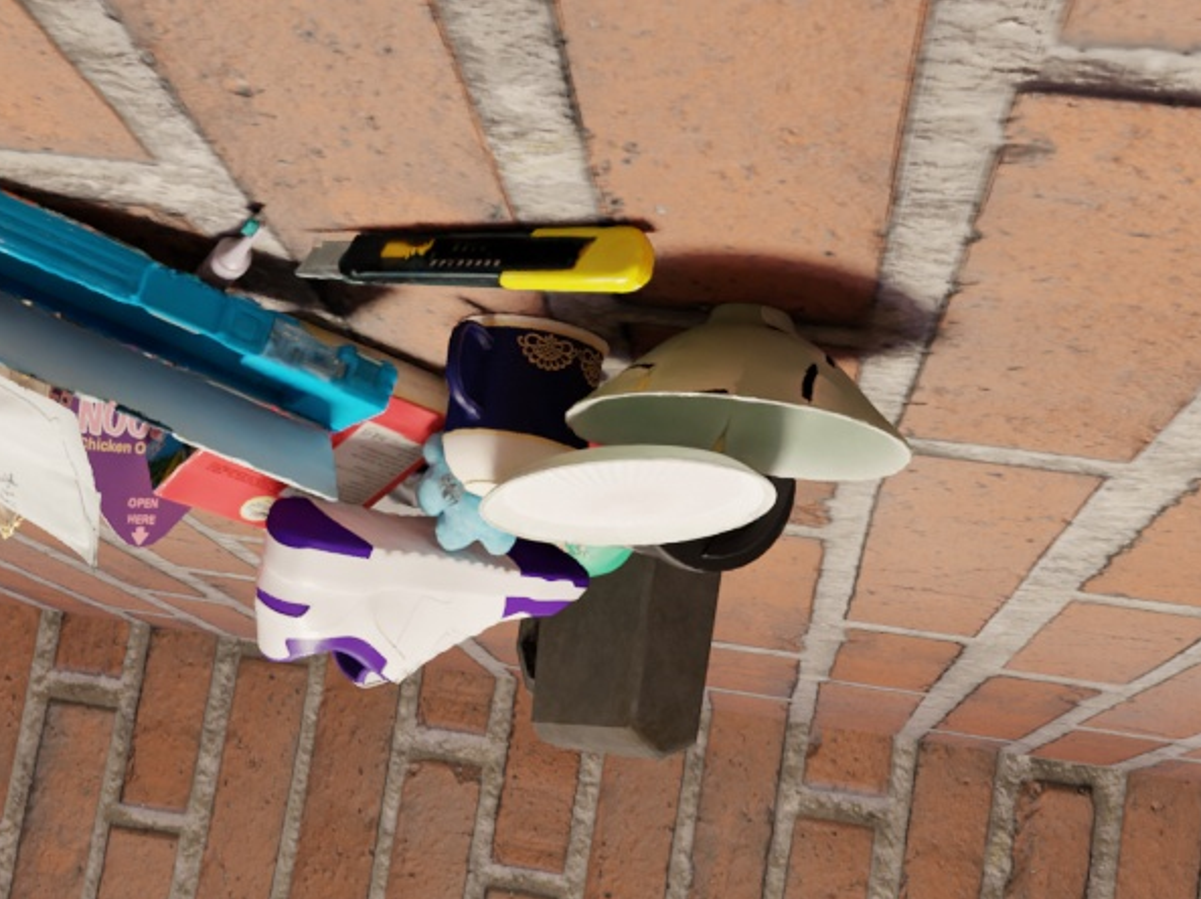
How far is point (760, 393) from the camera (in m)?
0.89
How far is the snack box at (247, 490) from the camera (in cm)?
114.8
